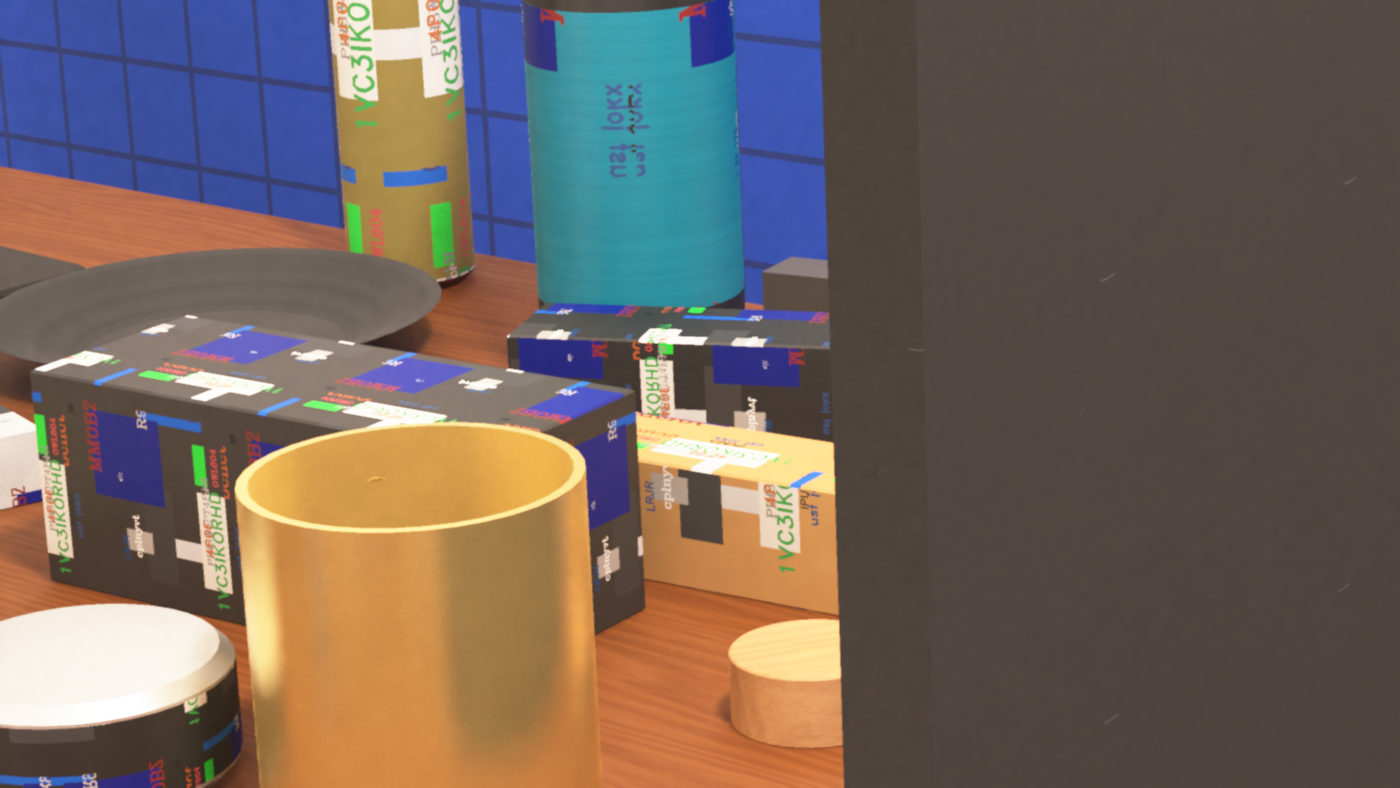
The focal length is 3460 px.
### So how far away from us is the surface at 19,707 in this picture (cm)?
It's 91.4 centimeters away.

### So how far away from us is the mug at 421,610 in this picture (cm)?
It's 86.9 centimeters away.

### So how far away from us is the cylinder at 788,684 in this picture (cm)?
It's 94.9 centimeters away.

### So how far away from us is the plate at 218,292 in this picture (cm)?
It's 141.5 centimeters away.

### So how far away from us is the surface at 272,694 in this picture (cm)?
It's 89.6 centimeters away.

